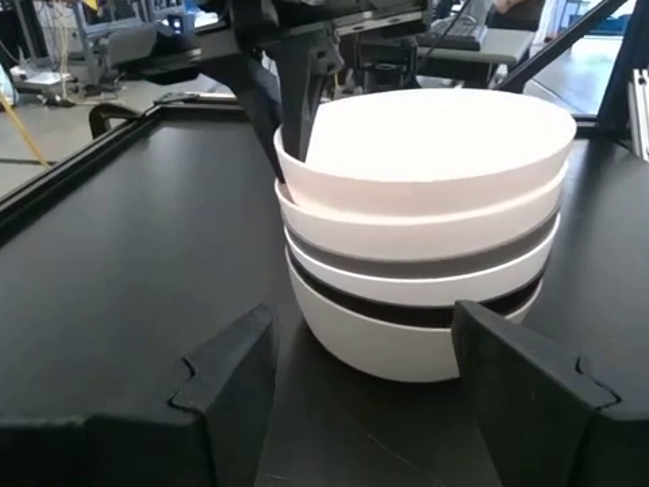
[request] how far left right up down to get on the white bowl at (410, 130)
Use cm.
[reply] 4.6 cm right, 2.8 cm up
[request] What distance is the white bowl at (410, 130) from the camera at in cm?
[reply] around 30.3 cm
